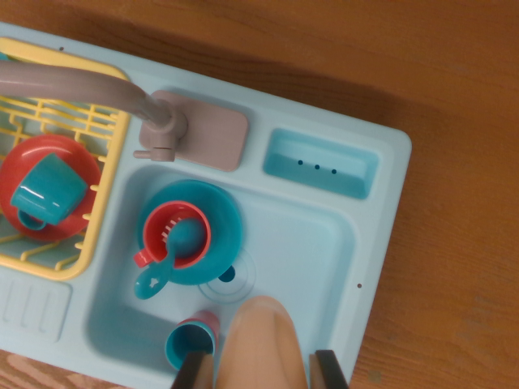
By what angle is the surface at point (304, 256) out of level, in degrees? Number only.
1
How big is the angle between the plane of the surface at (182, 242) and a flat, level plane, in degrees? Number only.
39
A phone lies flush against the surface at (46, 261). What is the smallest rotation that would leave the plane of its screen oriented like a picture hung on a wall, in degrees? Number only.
10
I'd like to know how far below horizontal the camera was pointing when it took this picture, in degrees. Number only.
87
